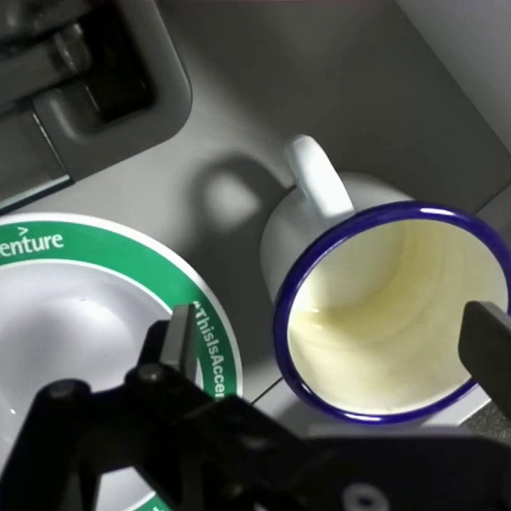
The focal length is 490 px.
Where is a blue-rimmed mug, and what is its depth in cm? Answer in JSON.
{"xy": [382, 312], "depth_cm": 24.6}
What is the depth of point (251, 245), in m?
0.24
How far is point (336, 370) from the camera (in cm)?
21.2
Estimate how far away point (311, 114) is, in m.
0.22
